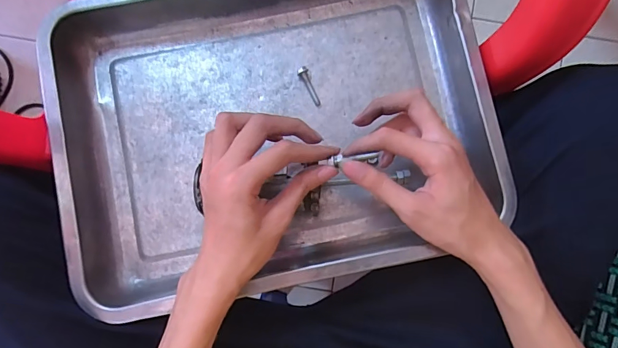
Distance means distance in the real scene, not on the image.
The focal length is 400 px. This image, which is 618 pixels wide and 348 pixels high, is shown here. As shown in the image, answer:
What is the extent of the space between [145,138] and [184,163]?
0.045 metres

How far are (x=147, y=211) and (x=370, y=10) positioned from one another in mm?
302

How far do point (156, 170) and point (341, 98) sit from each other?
19.7cm

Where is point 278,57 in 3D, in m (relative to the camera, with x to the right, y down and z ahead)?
(-0.031, -0.118, 0.405)

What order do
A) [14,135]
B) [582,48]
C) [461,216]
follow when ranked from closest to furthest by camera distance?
[461,216]
[14,135]
[582,48]

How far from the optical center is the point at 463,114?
1.235ft

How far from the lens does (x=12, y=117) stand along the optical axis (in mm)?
336

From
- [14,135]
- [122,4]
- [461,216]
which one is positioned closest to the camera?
[461,216]

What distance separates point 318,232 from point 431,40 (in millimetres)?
224

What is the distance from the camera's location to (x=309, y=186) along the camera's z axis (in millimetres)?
312

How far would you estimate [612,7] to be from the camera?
2.825ft

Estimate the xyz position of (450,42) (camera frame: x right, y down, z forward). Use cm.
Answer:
(13.5, -12.5, 37.8)

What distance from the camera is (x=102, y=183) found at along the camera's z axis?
1.247 ft

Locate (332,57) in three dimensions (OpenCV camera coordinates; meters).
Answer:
(0.024, -0.118, 0.405)

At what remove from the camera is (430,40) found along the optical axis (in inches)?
15.81

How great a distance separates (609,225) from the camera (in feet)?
1.054

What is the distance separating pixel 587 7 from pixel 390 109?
15.2 centimetres

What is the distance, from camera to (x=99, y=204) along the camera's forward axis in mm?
373

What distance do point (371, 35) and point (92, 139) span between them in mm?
293

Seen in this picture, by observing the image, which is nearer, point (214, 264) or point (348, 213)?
point (214, 264)

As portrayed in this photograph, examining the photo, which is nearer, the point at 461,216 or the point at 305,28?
the point at 461,216

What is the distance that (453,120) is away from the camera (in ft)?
1.270
